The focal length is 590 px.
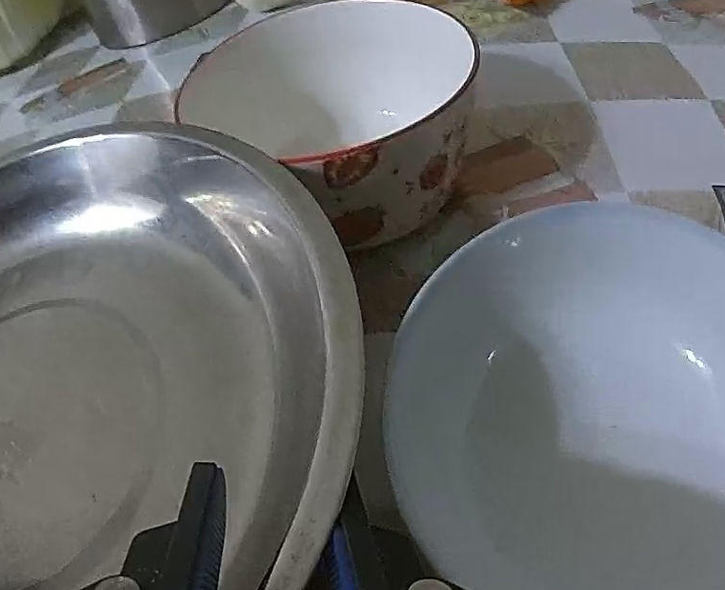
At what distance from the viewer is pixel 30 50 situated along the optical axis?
432 millimetres

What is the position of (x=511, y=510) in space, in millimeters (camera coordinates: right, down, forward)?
(41, 56, 144)

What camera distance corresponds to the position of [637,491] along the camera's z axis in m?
0.141

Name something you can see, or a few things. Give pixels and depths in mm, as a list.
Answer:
- steel basin [27,407]: 162 mm
- flower-patterned bowl [350,112]: 265 mm
- pale blue plate [617,428]: 151 mm

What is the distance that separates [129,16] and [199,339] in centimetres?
33.5

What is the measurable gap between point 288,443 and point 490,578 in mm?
58

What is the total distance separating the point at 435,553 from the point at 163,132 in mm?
155

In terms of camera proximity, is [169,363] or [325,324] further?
[169,363]

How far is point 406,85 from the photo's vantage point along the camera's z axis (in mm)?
244

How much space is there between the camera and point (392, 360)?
0.129 meters

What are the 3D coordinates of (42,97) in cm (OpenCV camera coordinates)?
(-23.7, -15.6, 38.0)

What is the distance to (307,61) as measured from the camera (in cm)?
24.6

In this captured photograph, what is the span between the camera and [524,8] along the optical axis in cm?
32.3

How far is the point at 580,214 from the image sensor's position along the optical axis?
0.150 meters

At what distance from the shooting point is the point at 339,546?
0.089 metres

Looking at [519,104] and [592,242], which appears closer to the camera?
[592,242]

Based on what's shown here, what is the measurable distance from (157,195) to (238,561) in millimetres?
126
